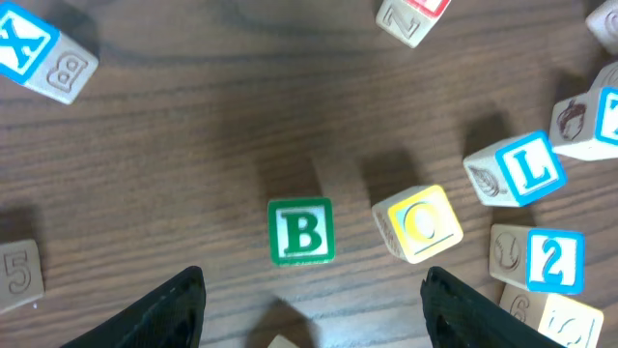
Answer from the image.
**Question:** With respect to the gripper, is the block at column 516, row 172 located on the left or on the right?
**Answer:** Easy: right.

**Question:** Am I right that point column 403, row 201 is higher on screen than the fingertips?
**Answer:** Yes.

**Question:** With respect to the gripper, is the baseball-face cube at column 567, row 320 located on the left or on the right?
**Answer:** Easy: right.

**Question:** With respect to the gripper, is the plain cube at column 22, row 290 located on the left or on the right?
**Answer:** Easy: left.

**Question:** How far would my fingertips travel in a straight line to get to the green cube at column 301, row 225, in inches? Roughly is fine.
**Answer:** Something like 2 in.

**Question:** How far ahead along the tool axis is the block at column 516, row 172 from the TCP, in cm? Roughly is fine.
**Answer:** The block at column 516, row 172: 7 cm.

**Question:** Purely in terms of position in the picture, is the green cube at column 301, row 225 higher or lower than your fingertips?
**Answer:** In the picture, the green cube at column 301, row 225 appears higher than the fingertips.

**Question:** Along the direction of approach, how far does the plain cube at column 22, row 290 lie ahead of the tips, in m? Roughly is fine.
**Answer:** Looks like 0.04 m.

